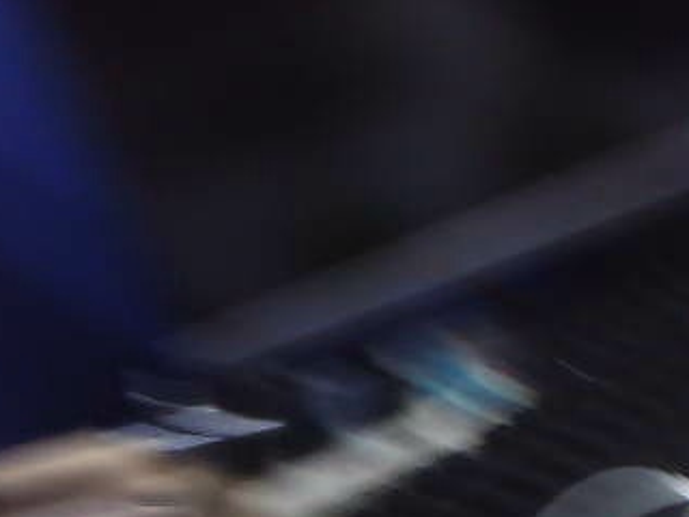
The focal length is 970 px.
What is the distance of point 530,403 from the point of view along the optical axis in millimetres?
509

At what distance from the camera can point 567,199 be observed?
48.8 cm

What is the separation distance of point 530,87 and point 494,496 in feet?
0.648

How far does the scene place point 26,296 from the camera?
22.29 inches

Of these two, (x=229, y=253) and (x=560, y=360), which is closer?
(x=229, y=253)

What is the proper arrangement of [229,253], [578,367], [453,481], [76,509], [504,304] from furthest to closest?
[504,304] > [578,367] > [453,481] > [229,253] > [76,509]

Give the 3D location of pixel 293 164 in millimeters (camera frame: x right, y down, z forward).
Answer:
(-22, -41, 435)

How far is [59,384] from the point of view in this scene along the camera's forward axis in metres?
0.592

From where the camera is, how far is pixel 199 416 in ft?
1.336

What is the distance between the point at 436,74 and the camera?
0.443 metres

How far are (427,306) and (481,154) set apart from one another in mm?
188

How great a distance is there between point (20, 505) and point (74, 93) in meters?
0.160

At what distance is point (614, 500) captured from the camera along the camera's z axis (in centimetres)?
44.3

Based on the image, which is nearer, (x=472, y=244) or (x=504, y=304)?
(x=472, y=244)

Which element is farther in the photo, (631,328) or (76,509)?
(631,328)

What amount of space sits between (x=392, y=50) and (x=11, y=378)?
0.299 meters

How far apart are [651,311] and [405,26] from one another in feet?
0.755

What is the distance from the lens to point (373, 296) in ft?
1.525

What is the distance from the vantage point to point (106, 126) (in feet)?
1.335

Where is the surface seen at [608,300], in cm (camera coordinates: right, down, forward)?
(16.2, 2.6, 58.6)

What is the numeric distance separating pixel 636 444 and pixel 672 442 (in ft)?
0.059

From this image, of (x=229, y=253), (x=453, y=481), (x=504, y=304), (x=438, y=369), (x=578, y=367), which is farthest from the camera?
(x=504, y=304)

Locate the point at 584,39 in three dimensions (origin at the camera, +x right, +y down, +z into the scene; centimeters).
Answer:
(11.5, -10.6, 46.1)
